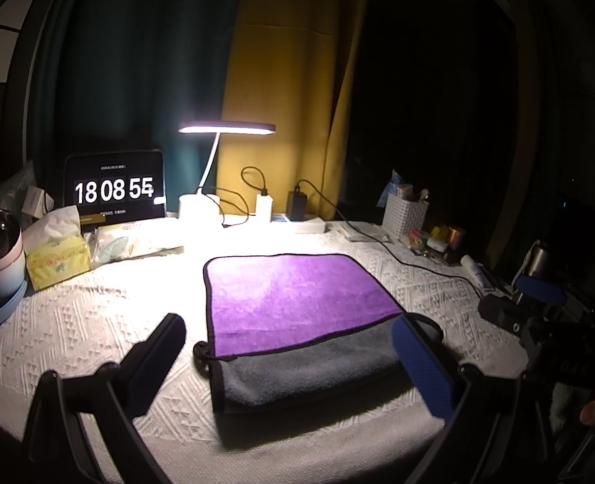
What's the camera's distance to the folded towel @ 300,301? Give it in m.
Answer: The depth is 0.362 meters.
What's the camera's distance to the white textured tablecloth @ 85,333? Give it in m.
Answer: The depth is 0.207 meters.
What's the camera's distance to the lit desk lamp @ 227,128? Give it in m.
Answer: The depth is 0.336 meters.
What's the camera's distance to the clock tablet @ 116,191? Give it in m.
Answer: The depth is 0.429 meters.
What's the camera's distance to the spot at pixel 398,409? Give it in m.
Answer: The depth is 0.208 meters.
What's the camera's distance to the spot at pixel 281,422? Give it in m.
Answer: The depth is 0.187 meters.
